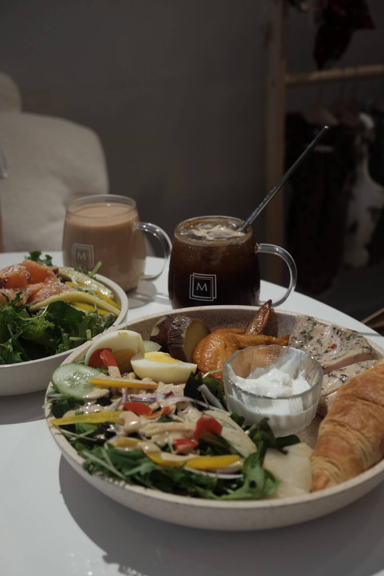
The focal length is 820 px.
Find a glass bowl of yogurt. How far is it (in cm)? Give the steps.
Location: (273, 387)
Endpoints: (223, 369), (318, 402)
Size in the image = sqrt((318 - 223)^2 + (402 - 369)^2) = 101 px
Real size: about 7.3 cm
Distance = focal length * real size / size in the image = 820 * 7.3 / 101 = 59.3 cm
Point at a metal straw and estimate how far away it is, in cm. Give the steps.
Location: (283, 179)
Endpoints: (240, 231), (327, 126)
Size in the image = sqrt((327 - 240)^2 + (231 - 126)^2) = 136 px
Real size: about 12.1 cm
Distance = focal length * real size / size in the image = 820 * 12.1 / 136 = 73.0 cm
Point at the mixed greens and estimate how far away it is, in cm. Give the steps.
Location: (157, 451)
Endpoints: (47, 401), (278, 479)
Size in the image = sqrt((278 - 47)^2 + (479 - 401)^2) = 244 px
Real size: about 16.4 cm
Distance = focal length * real size / size in the image = 820 * 16.4 / 244 = 55.1 cm
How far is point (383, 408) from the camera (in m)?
0.560
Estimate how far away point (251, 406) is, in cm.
57.4
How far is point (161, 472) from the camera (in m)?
0.524
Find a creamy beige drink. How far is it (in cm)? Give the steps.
Location: (105, 238)
Endpoints: (75, 201), (139, 279)
Size in the image = sqrt((139 - 75)^2 + (279 - 201)^2) = 101 px
Real size: about 10.3 cm
Distance = focal length * real size / size in the image = 820 * 10.3 / 101 = 83.6 cm
